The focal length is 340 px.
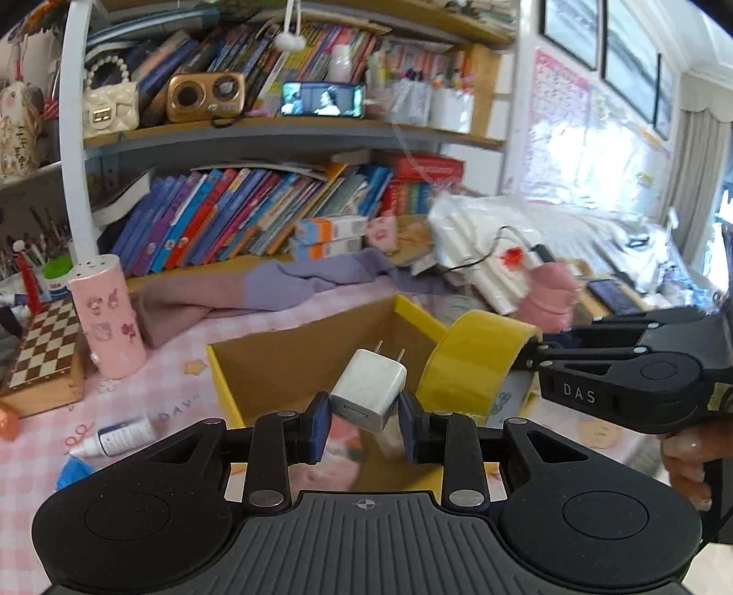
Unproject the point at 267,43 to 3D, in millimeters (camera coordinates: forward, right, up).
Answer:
(471, -190, 513)

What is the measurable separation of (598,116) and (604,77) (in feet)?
0.765

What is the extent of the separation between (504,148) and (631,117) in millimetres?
1690

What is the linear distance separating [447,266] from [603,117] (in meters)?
1.640

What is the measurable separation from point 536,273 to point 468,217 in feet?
0.980

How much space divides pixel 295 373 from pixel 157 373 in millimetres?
219

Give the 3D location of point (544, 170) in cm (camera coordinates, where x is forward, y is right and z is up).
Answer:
(126.4, 77.2, 64.3)

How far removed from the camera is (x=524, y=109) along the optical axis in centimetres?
104.2

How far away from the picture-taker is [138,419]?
30.7 centimetres

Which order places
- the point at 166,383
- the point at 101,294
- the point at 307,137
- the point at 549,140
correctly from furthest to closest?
the point at 549,140, the point at 307,137, the point at 166,383, the point at 101,294

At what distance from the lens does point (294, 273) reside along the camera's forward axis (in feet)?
2.032

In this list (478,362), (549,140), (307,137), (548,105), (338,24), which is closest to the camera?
(478,362)

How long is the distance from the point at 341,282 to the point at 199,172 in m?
0.359

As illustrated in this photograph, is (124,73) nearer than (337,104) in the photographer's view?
Yes

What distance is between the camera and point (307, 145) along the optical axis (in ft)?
2.364

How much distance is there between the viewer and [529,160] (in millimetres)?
1193

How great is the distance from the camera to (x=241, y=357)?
13.01 inches

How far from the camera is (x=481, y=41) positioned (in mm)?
607

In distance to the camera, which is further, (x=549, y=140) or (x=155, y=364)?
(x=549, y=140)

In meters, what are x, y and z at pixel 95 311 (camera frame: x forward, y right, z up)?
(0.335, -0.349, 0.006)

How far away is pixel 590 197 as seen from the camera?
1547 mm

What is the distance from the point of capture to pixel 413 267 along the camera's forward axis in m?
0.700

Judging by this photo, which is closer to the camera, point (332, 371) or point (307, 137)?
point (332, 371)
